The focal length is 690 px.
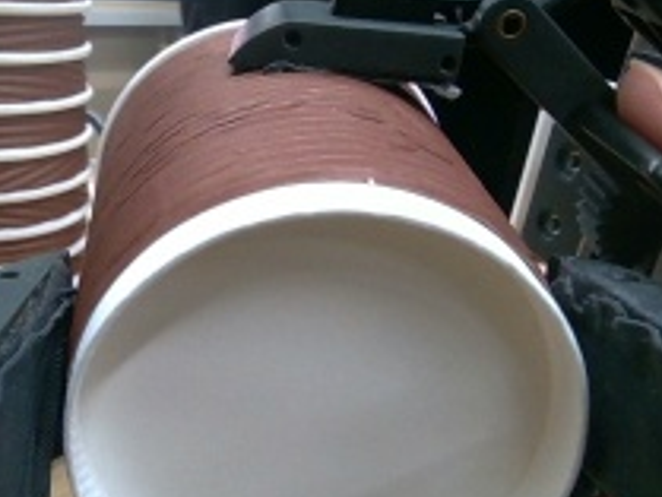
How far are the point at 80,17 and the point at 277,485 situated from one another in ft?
0.67

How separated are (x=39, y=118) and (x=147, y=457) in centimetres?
17.6

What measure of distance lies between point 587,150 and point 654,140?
0.01 meters

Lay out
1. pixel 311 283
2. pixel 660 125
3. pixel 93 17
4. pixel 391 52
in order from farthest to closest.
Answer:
pixel 93 17, pixel 660 125, pixel 391 52, pixel 311 283

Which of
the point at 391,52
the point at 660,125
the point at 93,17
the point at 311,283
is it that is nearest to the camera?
the point at 311,283

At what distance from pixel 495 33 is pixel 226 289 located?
69 mm

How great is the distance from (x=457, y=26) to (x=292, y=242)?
5.3cm

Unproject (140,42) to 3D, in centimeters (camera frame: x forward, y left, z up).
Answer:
(189.7, 53.2, 57.4)

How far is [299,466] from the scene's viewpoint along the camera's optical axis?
0.09 m

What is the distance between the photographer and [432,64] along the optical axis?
102 mm

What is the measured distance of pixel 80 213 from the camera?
0.26 metres

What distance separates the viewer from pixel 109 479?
0.08 m

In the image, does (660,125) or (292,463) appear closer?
(292,463)

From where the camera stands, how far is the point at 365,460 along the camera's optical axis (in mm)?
86

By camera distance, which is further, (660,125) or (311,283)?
(660,125)

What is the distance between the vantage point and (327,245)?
7.8 centimetres

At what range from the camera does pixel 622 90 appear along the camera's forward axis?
0.435 ft

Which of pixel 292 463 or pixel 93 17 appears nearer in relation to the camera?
pixel 292 463

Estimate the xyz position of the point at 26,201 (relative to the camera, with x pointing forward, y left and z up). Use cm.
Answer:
(22.9, 10.6, 1.7)

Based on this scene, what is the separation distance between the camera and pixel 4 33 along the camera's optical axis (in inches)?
8.21

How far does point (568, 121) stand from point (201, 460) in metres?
0.09

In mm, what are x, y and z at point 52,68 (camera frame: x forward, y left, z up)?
(225, 94, 61)

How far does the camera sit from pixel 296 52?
10.4 centimetres
